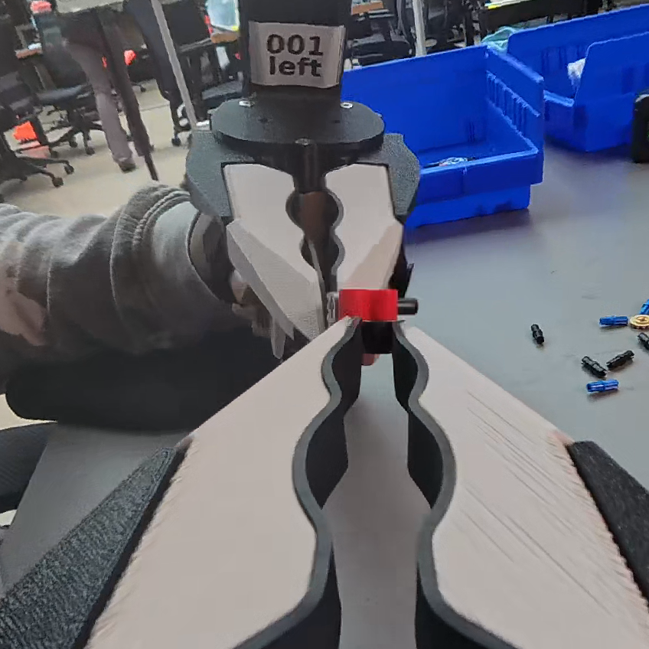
1. farther from camera: the point at (308,280) or the point at (627,312)? Reply in plain English.
That would be the point at (627,312).
2. farther from camera: the point at (102,415) or the point at (562,497)? Reply in plain English.
That would be the point at (102,415).
3. farther from camera: the point at (115,422) or the point at (571,202)? Reply in plain English.
That would be the point at (571,202).
4. Distance from camera to the point at (100,360): does it exceed 60 cm? Answer yes or no.
No.
